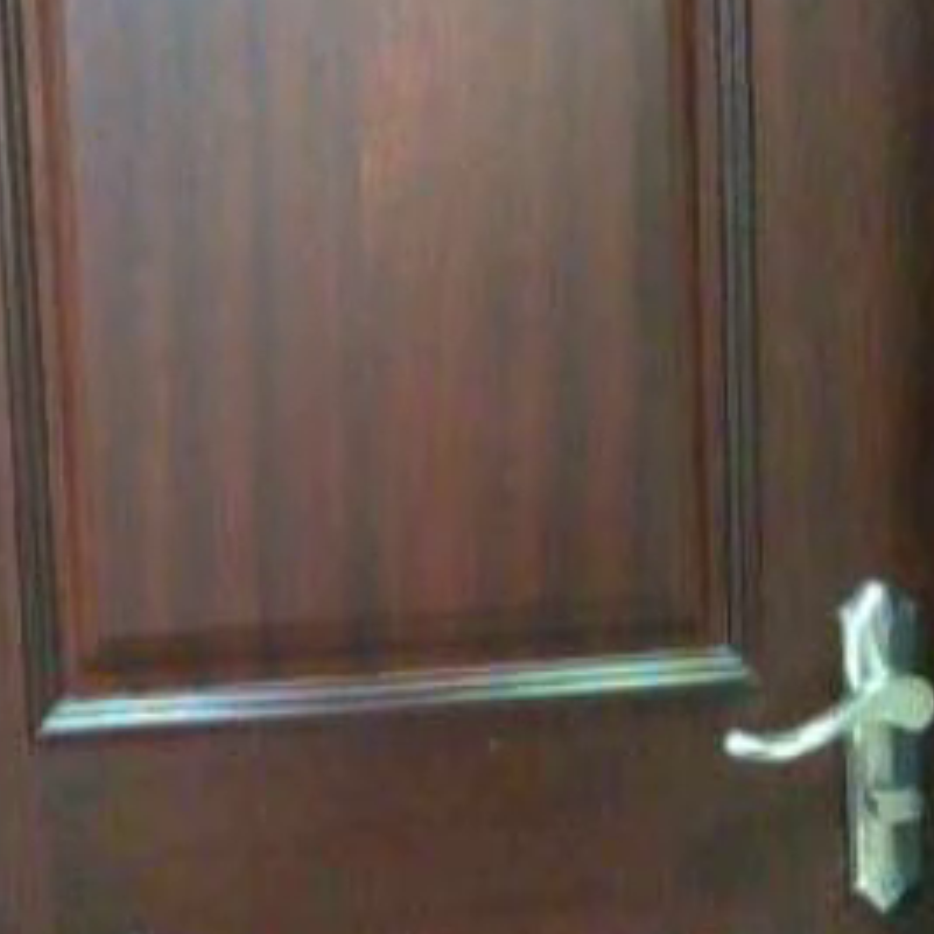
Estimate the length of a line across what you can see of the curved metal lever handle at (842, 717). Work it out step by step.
True span ≈ 11.7 cm
Edges: (725, 747), (932, 696)
Apparent span = √((932 - 725)² + (747 - 696)²) = 213 px
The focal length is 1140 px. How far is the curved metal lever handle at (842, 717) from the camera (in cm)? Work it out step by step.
Depth = focal length · true span / apparent span = 1140 · 11.7 / 213 = 62.6 cm
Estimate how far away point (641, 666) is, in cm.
68.0
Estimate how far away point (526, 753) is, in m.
0.69
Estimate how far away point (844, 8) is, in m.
0.66
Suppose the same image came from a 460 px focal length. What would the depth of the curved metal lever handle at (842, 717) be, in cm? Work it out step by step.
Depth = focal length · true span / apparent span = 460 · 11.7 / 213 = 25.3 cm
